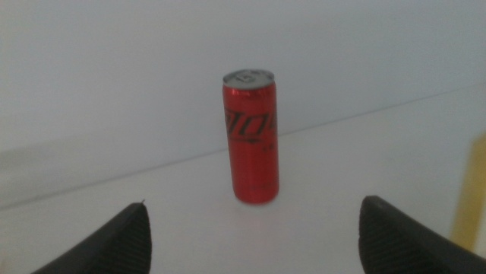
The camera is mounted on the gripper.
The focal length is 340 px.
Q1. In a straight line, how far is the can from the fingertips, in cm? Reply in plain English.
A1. approx 21.7 cm

